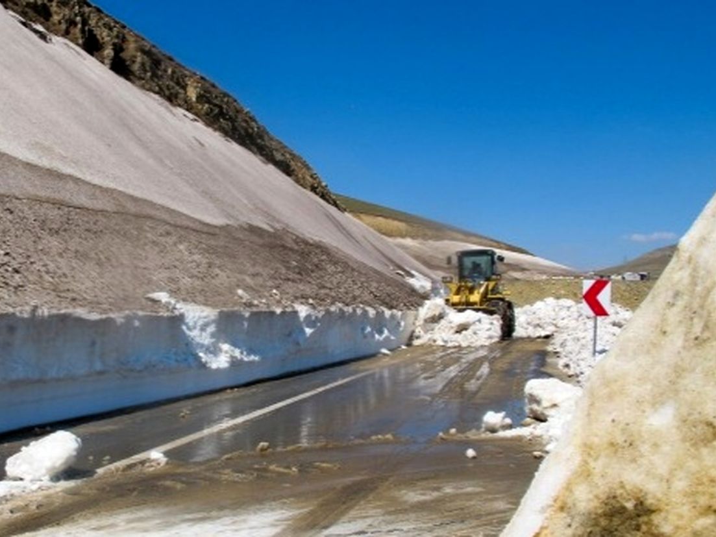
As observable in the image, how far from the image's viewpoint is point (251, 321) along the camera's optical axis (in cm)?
1934

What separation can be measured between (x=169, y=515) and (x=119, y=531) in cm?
54

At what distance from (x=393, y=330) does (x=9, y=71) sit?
50.9 ft

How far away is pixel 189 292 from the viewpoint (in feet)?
61.1

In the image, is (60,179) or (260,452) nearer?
(260,452)

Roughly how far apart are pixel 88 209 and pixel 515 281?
57.4 meters

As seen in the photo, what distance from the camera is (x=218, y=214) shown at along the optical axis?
29.7 metres

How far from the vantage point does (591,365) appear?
16.6 metres

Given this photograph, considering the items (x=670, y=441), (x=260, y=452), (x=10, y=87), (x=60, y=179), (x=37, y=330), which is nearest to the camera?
(x=670, y=441)

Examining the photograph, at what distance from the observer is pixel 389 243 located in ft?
195

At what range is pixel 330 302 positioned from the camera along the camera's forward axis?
2573 cm

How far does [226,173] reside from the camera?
1545 inches

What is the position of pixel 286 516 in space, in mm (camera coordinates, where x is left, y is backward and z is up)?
(561, -6800, -1949)

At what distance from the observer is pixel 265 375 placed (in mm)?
19527

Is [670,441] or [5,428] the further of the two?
[5,428]

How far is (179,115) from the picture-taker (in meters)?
45.1

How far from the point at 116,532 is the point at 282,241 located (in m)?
25.8

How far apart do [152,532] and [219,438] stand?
14.5ft

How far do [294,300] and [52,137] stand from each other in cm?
868

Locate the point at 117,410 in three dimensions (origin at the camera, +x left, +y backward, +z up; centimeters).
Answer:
(380, -1369, -223)

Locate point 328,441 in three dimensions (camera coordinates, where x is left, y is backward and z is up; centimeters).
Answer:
(36, -1068, -213)

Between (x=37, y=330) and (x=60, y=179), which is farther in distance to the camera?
(x=60, y=179)

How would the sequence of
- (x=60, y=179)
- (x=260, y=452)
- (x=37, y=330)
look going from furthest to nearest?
1. (x=60, y=179)
2. (x=37, y=330)
3. (x=260, y=452)
